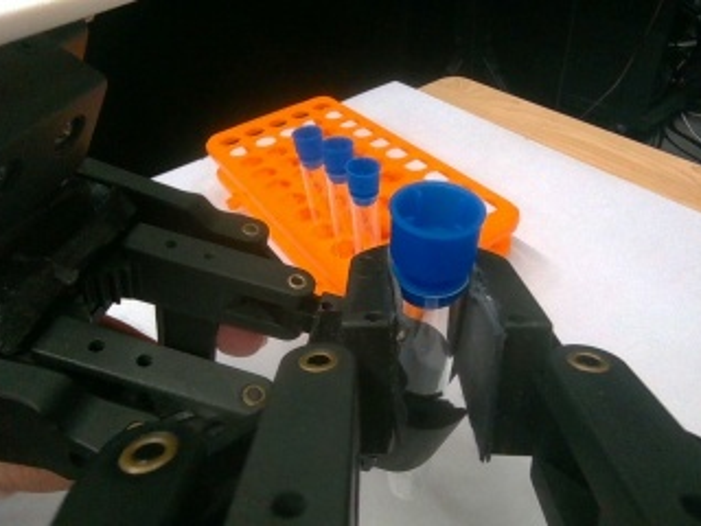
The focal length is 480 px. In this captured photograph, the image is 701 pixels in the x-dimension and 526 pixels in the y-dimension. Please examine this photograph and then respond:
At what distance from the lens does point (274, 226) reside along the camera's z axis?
13.34 inches

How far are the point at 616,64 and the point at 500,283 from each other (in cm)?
150.6

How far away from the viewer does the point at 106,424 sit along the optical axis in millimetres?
90

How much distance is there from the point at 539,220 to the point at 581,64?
1.243 metres

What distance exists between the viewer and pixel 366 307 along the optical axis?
0.253 ft

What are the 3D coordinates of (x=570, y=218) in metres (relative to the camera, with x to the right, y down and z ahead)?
(0.166, -0.034, 0.349)

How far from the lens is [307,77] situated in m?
1.164

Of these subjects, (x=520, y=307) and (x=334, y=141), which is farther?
(x=334, y=141)

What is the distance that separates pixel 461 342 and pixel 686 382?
0.738 feet

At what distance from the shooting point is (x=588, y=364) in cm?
6.8

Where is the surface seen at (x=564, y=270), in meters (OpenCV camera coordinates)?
(0.143, 0.005, 0.311)

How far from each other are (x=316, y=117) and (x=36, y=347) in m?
0.354

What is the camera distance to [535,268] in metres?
0.316

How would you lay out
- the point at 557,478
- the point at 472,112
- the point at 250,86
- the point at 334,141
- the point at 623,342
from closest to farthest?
the point at 557,478, the point at 334,141, the point at 623,342, the point at 472,112, the point at 250,86

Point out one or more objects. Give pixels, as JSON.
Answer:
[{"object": "clear tube", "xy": [430, 318]}]

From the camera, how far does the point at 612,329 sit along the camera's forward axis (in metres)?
0.272

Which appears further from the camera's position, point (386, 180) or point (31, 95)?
point (386, 180)

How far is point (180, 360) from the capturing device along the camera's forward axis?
0.102 metres
